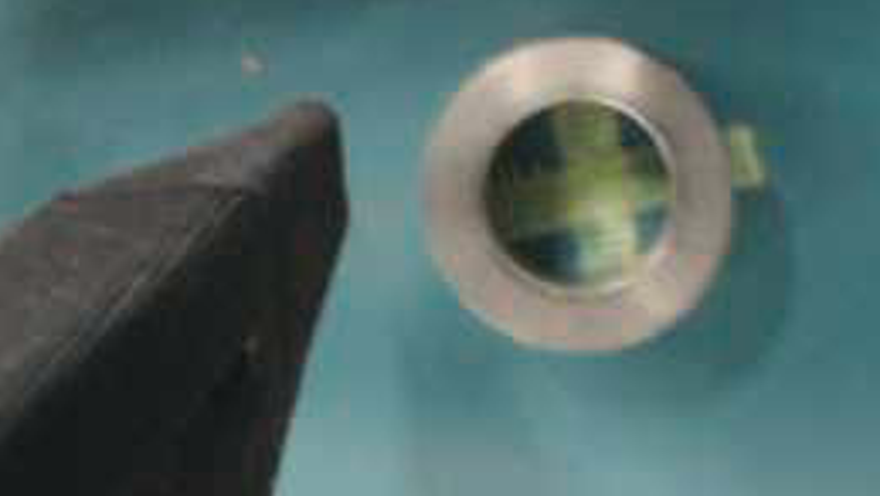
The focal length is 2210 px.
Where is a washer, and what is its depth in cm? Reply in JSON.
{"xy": [569, 188], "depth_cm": 18.4}
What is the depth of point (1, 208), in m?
0.184
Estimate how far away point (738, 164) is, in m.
0.185
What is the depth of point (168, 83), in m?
0.184
